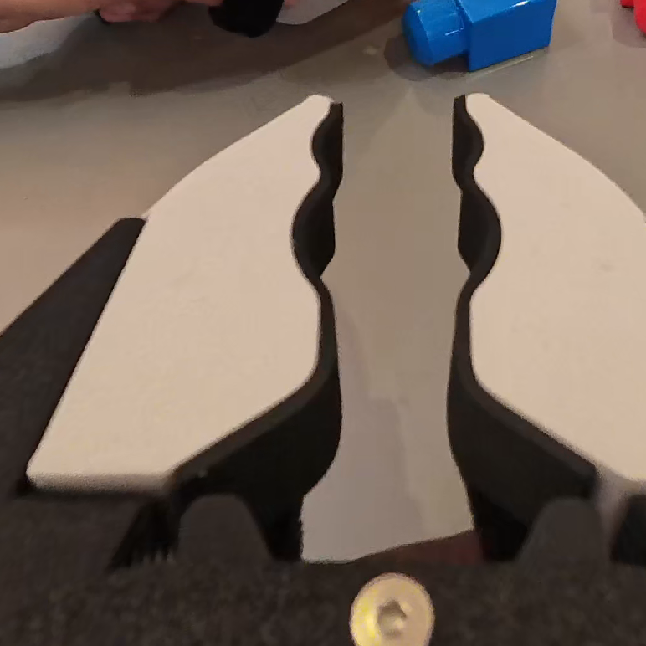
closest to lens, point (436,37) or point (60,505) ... point (60,505)
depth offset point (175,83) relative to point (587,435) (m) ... 0.216
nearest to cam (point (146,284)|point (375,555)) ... point (146,284)
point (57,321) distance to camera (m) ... 0.085
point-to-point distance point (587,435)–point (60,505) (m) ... 0.049
